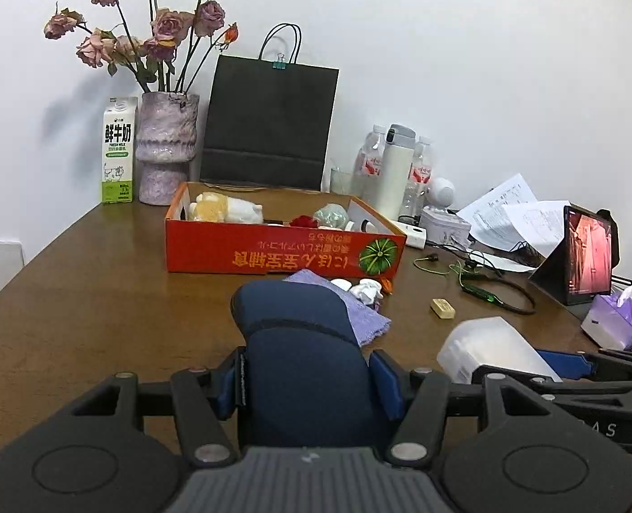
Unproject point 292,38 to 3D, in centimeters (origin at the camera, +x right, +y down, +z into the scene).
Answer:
(-5.2, -50.6, 66.2)

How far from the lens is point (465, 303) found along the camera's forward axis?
46.2 centimetres

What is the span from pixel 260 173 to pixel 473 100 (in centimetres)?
62.0

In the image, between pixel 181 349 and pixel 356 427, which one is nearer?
pixel 356 427

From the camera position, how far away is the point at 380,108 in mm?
766

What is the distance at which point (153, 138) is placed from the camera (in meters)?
0.584

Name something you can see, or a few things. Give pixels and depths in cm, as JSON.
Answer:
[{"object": "dark blue case", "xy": [302, 344], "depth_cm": 13.1}, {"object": "brown table", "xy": [81, 313], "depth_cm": 29.1}, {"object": "frosted white plastic box", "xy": [491, 349], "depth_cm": 19.8}]

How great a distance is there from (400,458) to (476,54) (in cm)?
100.2

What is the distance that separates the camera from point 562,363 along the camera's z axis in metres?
0.190

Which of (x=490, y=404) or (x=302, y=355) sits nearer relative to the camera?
(x=490, y=404)

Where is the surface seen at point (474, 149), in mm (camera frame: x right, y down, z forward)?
(448, -308, 846)

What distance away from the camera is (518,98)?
79.9 cm

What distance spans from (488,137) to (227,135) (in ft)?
2.336

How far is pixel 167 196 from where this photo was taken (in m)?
0.652

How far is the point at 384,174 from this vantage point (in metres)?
0.701

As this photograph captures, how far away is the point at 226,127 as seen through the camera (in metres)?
0.625

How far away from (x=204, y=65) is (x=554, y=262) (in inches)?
33.45

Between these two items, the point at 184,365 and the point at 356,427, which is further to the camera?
the point at 184,365
